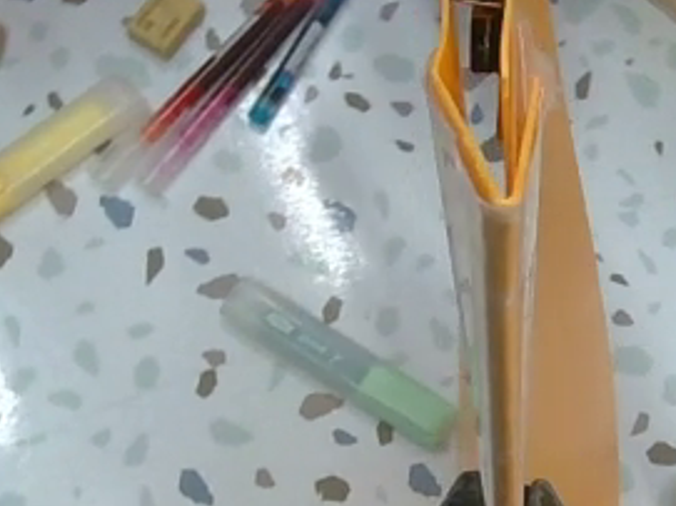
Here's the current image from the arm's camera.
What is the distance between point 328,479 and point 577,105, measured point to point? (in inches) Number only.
9.2

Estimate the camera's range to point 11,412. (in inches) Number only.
18.0

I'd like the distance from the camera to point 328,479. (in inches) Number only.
17.8

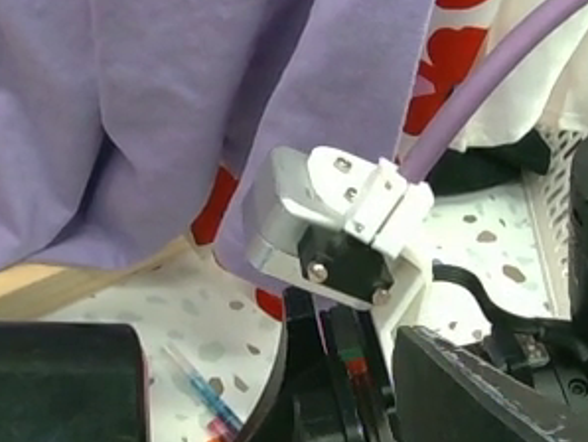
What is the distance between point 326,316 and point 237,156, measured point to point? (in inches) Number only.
6.1

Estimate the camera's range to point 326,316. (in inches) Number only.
10.0

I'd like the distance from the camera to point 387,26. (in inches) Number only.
10.1

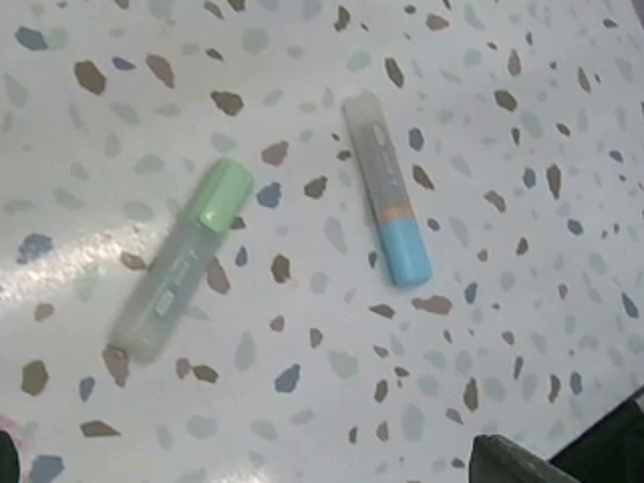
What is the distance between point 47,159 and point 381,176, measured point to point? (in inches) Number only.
7.5

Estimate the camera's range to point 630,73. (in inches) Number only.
26.3

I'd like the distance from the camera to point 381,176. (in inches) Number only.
18.5

